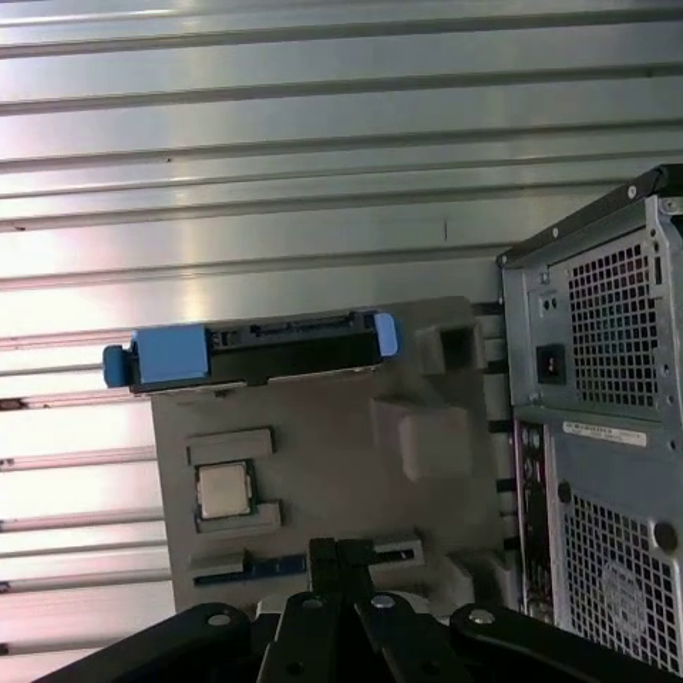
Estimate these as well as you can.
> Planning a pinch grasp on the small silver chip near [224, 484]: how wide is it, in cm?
3.2 cm
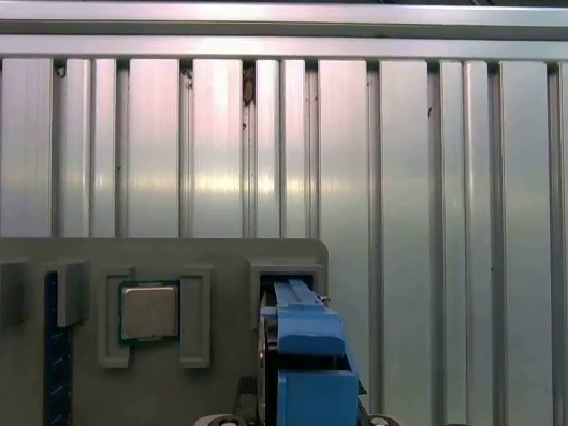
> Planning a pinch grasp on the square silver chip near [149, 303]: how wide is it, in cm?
3.2 cm
